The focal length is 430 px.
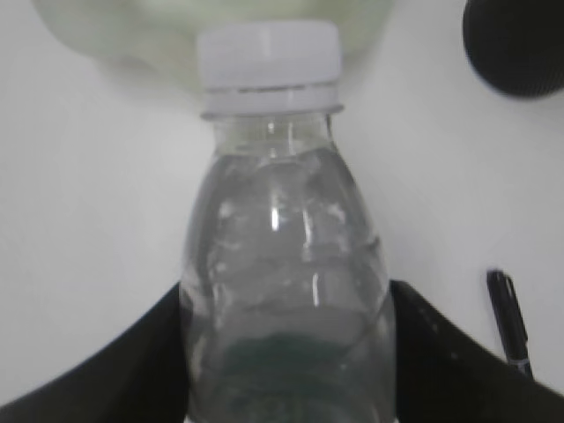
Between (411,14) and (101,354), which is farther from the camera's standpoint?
(411,14)

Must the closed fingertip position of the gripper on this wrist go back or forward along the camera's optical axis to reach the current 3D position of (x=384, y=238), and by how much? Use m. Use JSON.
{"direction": "forward", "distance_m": 0.126}

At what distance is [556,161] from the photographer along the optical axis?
0.832 feet

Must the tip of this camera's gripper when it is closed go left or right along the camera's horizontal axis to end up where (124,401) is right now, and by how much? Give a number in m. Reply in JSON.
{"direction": "left", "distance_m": 0.027}

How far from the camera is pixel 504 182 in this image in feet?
0.82

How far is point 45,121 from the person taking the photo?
230 millimetres

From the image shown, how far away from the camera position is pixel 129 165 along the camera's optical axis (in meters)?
0.23

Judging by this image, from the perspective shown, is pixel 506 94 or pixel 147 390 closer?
pixel 147 390

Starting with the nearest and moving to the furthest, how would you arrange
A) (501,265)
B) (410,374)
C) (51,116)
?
(410,374) → (51,116) → (501,265)

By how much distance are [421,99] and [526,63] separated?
2.11 inches

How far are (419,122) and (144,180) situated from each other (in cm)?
15.6

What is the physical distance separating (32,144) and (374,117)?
0.607 ft

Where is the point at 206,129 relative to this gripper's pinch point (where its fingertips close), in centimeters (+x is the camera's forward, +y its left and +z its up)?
(11.7, 4.4, 7.2)

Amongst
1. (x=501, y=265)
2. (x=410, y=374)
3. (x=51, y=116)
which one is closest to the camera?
(x=410, y=374)

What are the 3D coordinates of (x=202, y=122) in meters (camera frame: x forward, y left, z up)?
(0.237, 0.044, 0.041)

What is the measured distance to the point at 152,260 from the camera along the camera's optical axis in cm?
23.6

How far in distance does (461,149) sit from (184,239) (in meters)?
0.16

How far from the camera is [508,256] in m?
0.25

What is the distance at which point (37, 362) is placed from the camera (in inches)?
9.10

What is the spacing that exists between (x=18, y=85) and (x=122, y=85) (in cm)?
5.3

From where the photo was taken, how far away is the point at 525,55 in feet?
0.73

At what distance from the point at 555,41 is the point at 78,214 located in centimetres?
25.0

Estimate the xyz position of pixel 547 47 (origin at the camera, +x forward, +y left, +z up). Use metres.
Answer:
(0.208, -0.126, 0.071)

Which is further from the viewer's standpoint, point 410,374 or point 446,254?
point 446,254

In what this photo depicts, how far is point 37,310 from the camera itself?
231mm

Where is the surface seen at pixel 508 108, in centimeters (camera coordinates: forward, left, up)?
(25.1, -13.0, 5.0)

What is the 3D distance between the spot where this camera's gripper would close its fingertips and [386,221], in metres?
0.14
